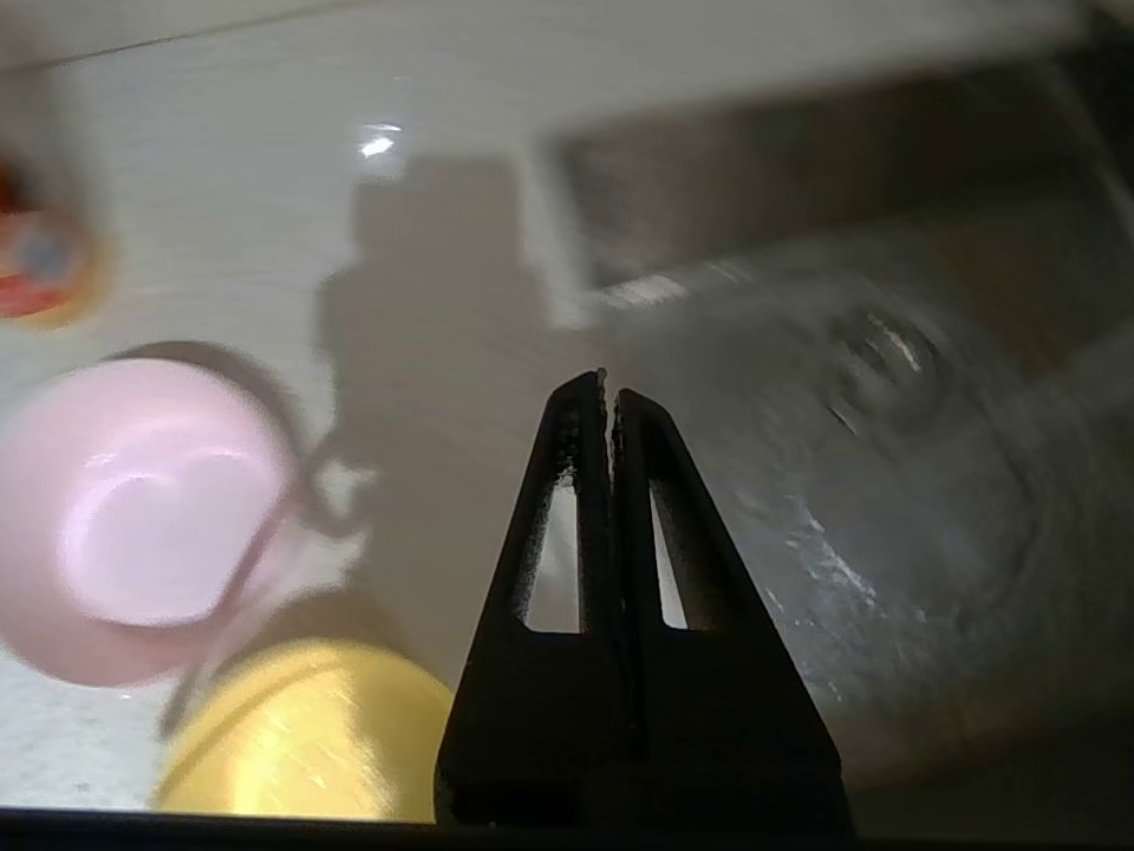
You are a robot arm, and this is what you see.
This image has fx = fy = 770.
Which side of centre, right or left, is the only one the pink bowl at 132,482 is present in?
Left.
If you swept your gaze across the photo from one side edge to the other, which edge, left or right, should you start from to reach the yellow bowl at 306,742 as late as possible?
Right.
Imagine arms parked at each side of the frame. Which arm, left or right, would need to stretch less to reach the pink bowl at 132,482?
Left.
